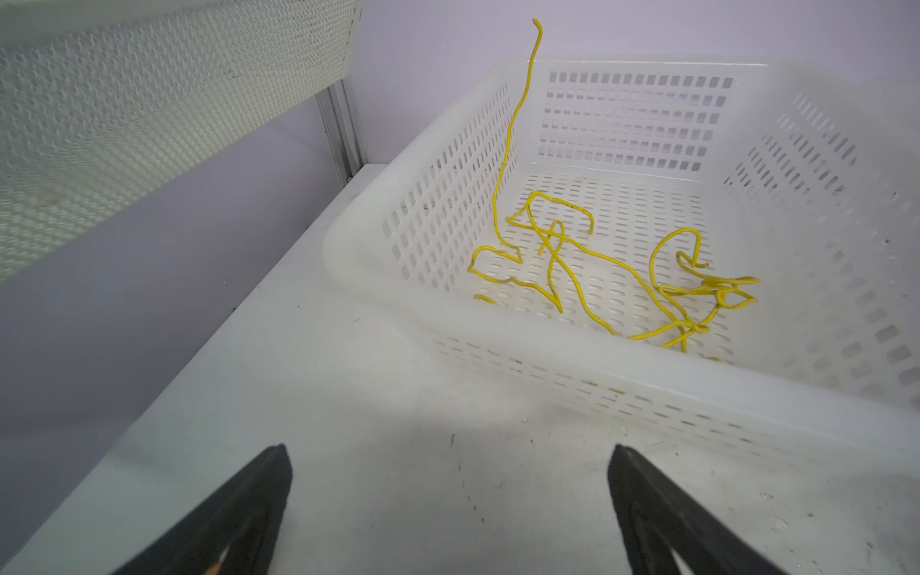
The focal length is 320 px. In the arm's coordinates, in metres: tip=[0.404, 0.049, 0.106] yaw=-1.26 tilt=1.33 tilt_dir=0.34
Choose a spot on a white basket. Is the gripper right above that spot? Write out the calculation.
White basket: pixel (745, 152)
Going straight down, the gripper lands at: (465, 553)
Error right in the image ≈ 0.261 m
Error up in the image ≈ 0.246 m
Image right, in the arm's axes = (cos(yaw), sin(yaw)) = (cos(-1.26), sin(-1.26)) = (0.306, -0.952)
Image up, in the arm's axes = (-sin(yaw), cos(yaw)) = (0.952, 0.306)
Move = error right * image right + error up * image up = 0.261 * (0.306, -0.952) + 0.246 * (0.952, 0.306) = (0.314, -0.173) m
Goal = tip + move = (0.404, 0.049) + (0.314, -0.173) = (0.718, -0.124) m
Distance to move = sqrt(0.314^2 + (-0.173)^2) = 0.359 m
Lined up (within 0.02 m)? 0.359 >= 0.02, so no
